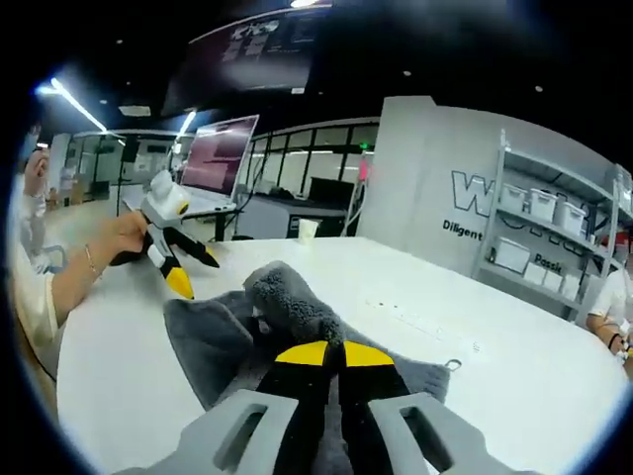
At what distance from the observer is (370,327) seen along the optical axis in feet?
1.119

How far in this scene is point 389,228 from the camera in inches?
101.19

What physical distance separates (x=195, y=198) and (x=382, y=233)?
7.828 feet

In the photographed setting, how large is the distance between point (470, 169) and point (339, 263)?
7.663 ft

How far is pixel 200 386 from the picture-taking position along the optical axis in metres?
0.144

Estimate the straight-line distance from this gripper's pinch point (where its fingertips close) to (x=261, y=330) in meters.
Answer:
0.171

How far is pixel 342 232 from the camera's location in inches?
109.29

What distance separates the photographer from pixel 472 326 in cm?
37.5

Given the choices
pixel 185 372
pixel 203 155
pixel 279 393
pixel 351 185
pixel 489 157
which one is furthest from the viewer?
pixel 351 185

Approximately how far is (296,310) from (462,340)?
362 millimetres

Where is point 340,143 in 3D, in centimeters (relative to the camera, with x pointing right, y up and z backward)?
(24.6, 198.3, -368.5)

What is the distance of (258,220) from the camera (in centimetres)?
243.7

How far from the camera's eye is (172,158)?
401.2 centimetres

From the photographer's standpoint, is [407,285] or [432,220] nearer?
[407,285]

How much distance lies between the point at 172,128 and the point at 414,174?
18.770 ft

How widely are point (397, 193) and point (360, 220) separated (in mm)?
615

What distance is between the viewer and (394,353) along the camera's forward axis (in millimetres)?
274

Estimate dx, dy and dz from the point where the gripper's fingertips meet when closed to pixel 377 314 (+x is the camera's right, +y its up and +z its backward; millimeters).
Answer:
(85, -76, -259)

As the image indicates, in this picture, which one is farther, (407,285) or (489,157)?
(489,157)

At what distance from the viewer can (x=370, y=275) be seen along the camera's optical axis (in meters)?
0.588

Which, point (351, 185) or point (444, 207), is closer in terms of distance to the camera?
point (444, 207)

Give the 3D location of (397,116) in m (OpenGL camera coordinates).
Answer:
(0.928, 1.756, -2.307)

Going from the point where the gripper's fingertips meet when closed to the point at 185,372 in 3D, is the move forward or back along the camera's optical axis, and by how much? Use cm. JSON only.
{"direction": "forward", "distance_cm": 2.9}

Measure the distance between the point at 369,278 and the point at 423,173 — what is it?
2.268 meters

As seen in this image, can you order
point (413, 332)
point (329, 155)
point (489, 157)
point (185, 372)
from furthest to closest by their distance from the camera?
point (329, 155), point (489, 157), point (413, 332), point (185, 372)

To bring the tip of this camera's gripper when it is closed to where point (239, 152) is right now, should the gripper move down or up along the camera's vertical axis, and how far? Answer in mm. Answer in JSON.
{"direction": "up", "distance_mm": 292}

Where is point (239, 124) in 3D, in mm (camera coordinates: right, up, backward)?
(-238, 333, -460)
